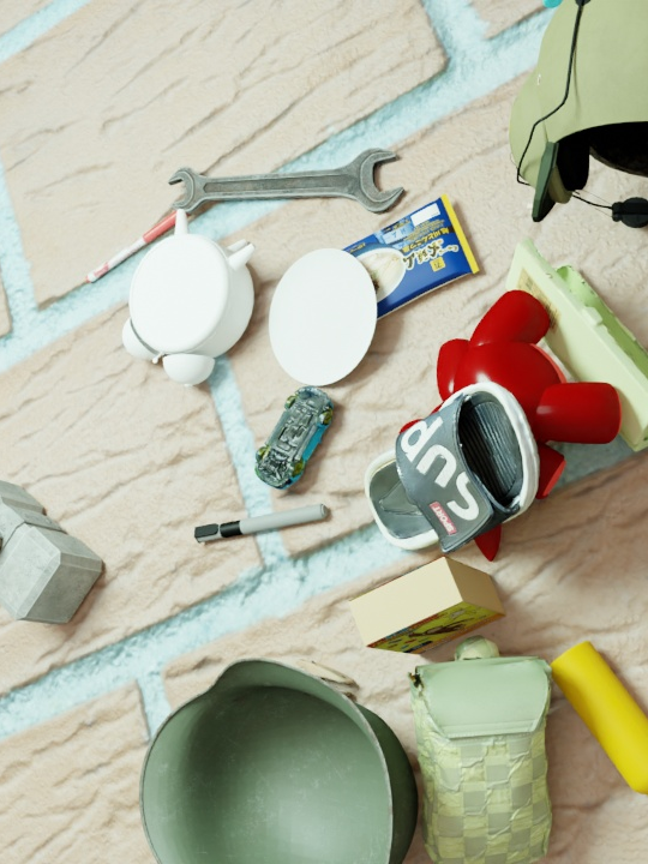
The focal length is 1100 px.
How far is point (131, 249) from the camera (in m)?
1.220
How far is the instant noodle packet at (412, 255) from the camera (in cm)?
106.8
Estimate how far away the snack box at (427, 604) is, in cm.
92.5
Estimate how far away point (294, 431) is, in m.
1.055
